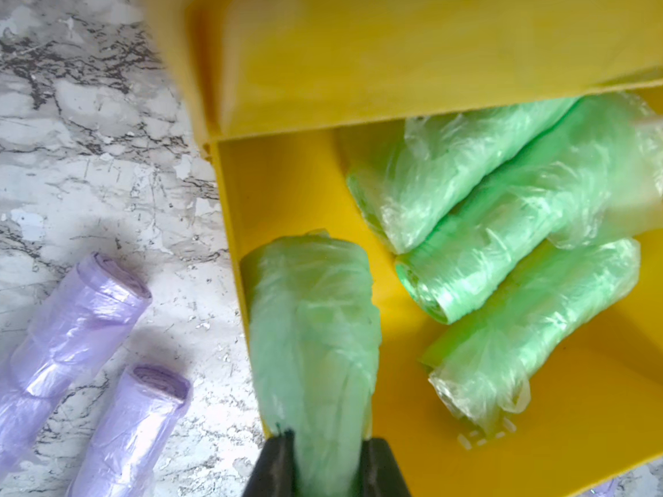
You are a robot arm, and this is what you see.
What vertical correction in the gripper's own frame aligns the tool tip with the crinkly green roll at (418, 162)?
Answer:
up 1.9 inches
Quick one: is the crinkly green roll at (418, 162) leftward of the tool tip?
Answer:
no
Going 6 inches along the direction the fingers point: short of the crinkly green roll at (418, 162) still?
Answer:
no
